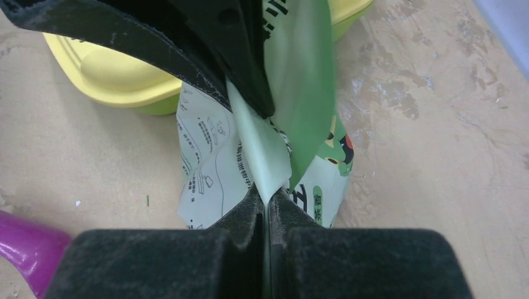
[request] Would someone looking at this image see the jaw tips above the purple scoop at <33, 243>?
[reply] Yes.
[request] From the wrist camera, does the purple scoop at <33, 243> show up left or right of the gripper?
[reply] Left.
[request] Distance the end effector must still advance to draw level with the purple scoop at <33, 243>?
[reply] 0.6 centimeters.
